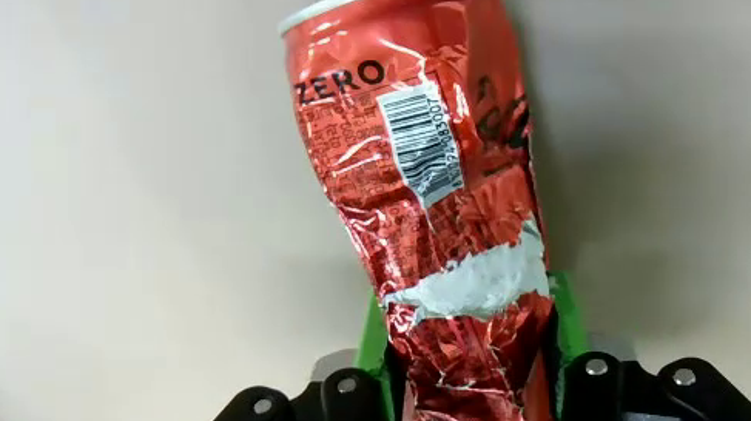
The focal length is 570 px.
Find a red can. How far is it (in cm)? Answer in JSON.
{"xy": [404, 67], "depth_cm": 10.4}
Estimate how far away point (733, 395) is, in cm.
9.3
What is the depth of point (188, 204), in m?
0.180
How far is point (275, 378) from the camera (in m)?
0.192
